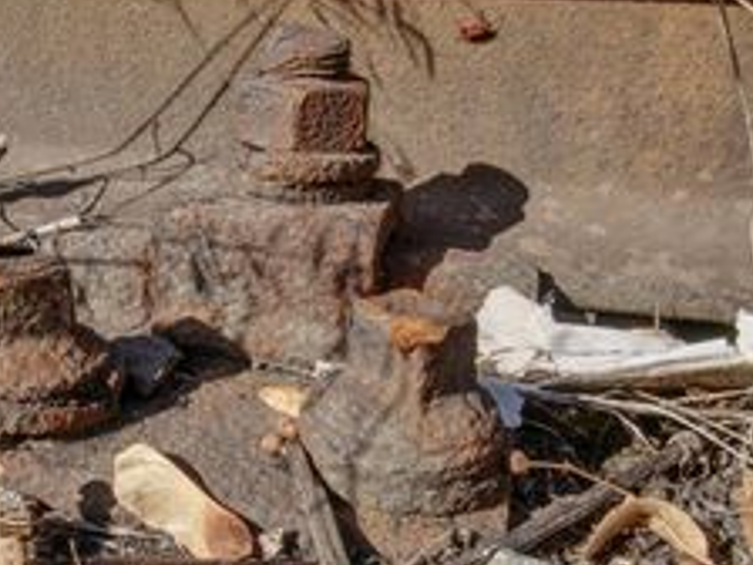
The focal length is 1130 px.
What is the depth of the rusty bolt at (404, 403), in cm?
28.5
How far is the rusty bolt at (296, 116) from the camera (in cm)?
34.3
